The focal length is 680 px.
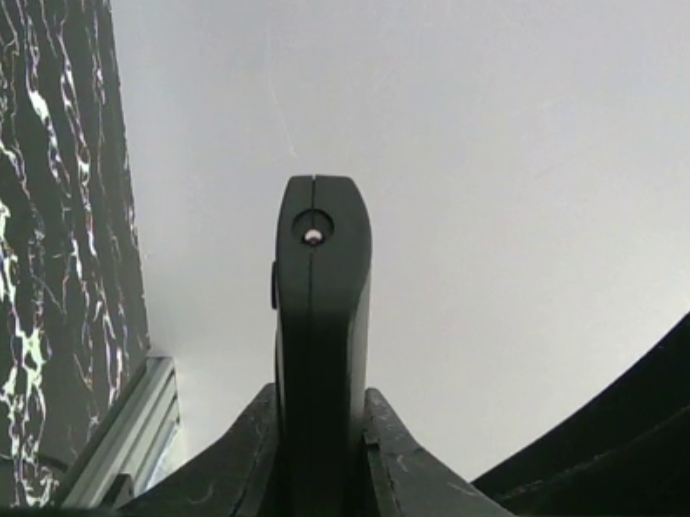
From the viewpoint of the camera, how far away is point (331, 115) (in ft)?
2.226

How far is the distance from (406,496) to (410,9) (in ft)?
2.075

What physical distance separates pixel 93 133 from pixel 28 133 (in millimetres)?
119

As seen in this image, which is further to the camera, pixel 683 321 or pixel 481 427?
pixel 481 427

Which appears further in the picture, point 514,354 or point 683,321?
point 514,354

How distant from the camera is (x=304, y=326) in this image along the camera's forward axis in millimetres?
91

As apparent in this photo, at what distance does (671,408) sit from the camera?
0.159 m

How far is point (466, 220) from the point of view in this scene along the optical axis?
0.710 metres

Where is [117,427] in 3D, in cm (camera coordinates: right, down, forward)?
(-19.2, 14.2, 55.8)

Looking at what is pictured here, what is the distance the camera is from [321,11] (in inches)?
25.76

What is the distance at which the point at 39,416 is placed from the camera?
0.400 metres

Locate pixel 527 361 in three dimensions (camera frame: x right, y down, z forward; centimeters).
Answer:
(20.2, 11.5, 75.3)

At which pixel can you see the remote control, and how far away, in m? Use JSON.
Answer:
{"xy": [321, 308], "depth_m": 0.090}

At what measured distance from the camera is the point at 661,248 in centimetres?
72.2

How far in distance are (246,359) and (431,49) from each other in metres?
0.373

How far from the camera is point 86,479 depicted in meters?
0.479

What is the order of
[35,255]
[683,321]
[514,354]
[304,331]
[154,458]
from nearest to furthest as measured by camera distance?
[304,331] < [683,321] < [35,255] < [154,458] < [514,354]

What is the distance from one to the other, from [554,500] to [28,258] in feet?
1.112
